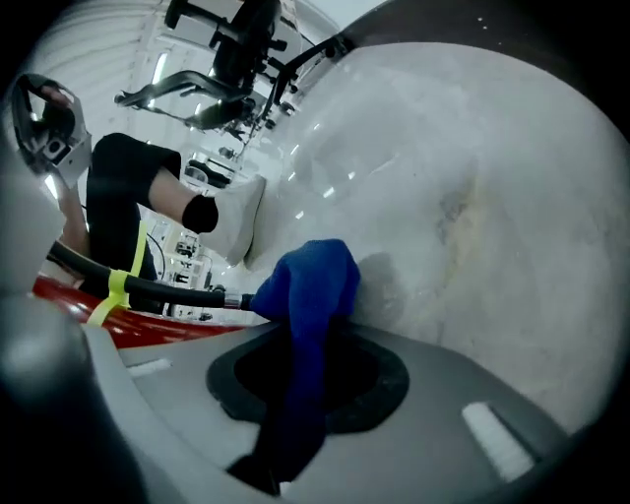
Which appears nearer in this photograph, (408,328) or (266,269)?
(408,328)

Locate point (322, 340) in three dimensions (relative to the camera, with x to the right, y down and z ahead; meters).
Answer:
(0.006, 0.058, 0.084)

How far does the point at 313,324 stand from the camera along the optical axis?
3.27 inches

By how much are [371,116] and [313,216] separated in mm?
123

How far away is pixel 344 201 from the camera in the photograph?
116 mm

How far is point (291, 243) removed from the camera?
0.16 m

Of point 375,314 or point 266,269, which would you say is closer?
point 375,314

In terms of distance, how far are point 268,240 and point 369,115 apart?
0.663 ft

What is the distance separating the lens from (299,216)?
163 mm

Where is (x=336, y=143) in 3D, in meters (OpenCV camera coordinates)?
(0.028, -0.122, 0.155)

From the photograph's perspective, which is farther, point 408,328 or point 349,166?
point 349,166

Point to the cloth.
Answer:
(313, 288)

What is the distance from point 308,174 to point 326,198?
68 millimetres

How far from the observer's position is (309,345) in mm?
80

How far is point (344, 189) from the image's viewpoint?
0.393 feet

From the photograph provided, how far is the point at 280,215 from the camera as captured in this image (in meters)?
0.21

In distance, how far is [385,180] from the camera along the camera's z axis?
0.298 feet
